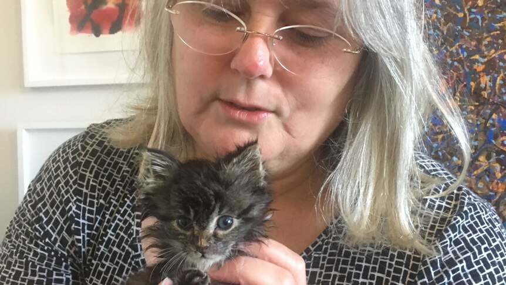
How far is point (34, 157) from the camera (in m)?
0.865
